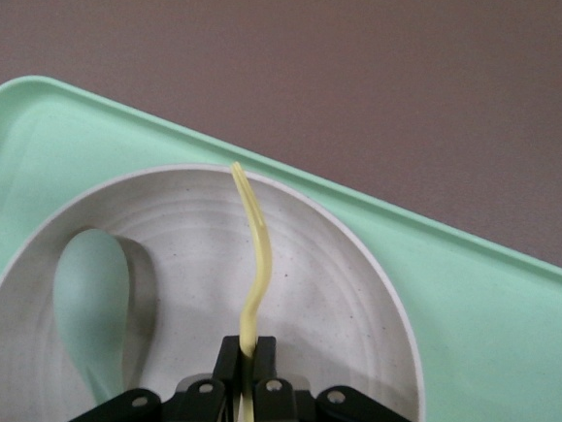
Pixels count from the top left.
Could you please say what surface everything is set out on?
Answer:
A mint green tray on a brown surface
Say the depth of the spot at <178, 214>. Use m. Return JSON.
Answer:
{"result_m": 0.183}
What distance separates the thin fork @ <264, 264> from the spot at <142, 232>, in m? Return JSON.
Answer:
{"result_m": 0.063}
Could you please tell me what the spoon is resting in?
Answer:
A pale, speckled round dish
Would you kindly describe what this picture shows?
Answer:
A black gripper holds a pale yellow fork over a speckled off-white dish with a green spoon in it, on a mint green tray.
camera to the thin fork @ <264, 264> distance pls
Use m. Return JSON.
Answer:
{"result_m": 0.176}
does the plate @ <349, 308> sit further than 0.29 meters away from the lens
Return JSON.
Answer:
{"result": false}
